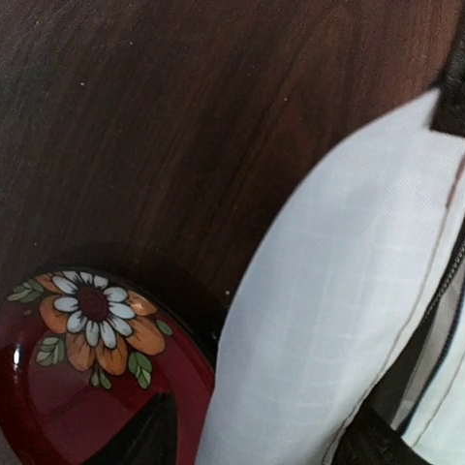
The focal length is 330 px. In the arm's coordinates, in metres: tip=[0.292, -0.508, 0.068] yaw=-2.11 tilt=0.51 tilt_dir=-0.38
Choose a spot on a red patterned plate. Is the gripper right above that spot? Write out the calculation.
Red patterned plate: at (82, 348)
Where the gripper would land: (267, 363)
Offset right in the picture ≈ -0.094 m
Offset up in the picture ≈ 0.002 m
Picture right, in the arm's axes = (cos(yaw), sin(yaw)) = (cos(-2.11), sin(-2.11)) = (-0.513, -0.858)
Picture up, in the arm's axes = (-sin(yaw), cos(yaw)) = (0.858, -0.513)
Move = offset right × picture right + offset up × picture up = -0.094 × (-0.513, -0.858) + 0.002 × (0.858, -0.513) = (0.050, 0.080) m
Target = tip + move = (0.292, -0.508) + (0.050, 0.080) = (0.342, -0.428) m
Length of the move = √(0.050² + 0.080²) = 0.094 m
Lined up (within 0.02 m)? 0.094 ≥ 0.02, so no
